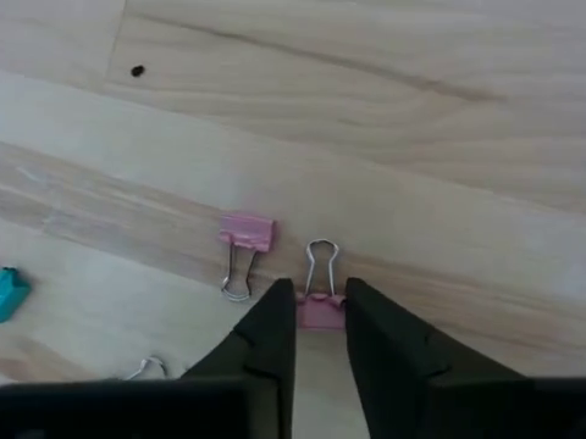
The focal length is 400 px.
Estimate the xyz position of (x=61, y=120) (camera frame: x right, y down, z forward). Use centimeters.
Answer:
(-6.5, -2.8, 10.9)

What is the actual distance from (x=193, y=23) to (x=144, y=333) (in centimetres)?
8.5

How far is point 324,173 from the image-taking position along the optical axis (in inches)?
4.00

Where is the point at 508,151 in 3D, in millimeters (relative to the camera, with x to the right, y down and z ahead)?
(52, -16, 97)

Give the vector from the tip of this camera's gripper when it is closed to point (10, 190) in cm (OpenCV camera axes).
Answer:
(-8.8, -2.9, 0.1)

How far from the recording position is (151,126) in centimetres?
10.6

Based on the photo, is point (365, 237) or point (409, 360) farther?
point (365, 237)

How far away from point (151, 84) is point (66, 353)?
0.258ft

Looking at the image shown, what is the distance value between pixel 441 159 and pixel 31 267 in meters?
0.115

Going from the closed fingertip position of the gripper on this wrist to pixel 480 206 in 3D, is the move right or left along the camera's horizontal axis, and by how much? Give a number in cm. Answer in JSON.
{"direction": "right", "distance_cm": 3.9}

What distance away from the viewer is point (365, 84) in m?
0.101

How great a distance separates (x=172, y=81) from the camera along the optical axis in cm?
10.6

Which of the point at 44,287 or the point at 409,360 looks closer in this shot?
the point at 409,360

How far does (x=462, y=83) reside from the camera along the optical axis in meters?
0.098

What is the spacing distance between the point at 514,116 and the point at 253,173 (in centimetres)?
6.6

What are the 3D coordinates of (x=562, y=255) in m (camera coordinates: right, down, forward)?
(0.065, 0.009, 0.096)

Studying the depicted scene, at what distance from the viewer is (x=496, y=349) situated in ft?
0.319

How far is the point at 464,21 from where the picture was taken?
98mm

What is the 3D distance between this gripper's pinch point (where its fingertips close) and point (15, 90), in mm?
104

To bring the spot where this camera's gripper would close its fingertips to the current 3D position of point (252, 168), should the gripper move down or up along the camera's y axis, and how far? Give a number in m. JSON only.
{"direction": "up", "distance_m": 0.034}

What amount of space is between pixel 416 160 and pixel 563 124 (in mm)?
35

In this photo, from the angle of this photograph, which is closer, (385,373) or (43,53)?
(385,373)

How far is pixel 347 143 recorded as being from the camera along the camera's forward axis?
101 millimetres

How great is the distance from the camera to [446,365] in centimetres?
6.1

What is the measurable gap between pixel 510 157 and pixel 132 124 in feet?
0.321
